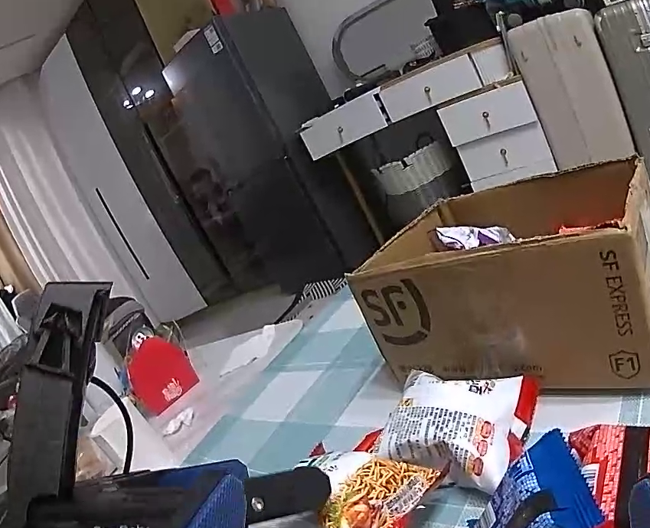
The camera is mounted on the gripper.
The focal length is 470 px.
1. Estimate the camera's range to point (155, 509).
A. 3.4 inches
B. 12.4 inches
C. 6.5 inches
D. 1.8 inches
C
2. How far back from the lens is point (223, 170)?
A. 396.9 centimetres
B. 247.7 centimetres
B
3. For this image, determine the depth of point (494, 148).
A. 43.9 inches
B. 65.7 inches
B
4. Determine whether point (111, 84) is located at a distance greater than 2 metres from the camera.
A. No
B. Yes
B
